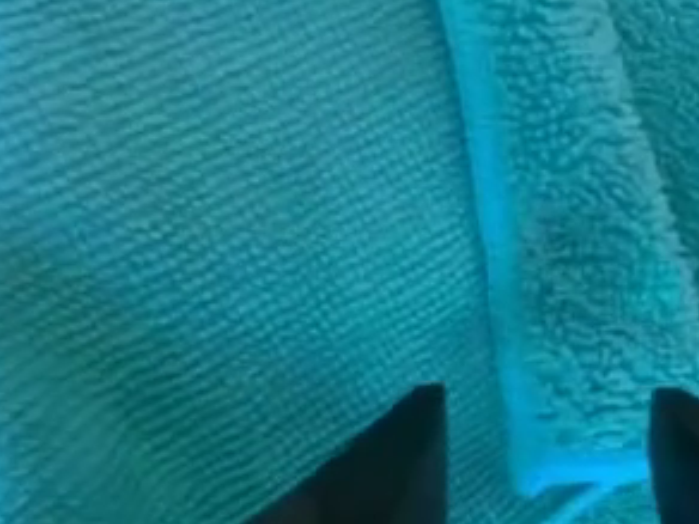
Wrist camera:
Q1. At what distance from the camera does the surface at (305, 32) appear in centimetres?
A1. roughly 11.8 cm

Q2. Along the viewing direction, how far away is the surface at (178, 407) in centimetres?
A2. roughly 11.1 cm

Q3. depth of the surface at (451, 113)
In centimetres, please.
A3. roughly 12.4 cm

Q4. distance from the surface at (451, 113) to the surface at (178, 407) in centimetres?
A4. roughly 6.1 cm

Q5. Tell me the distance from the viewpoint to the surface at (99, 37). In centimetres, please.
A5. roughly 10.9 cm

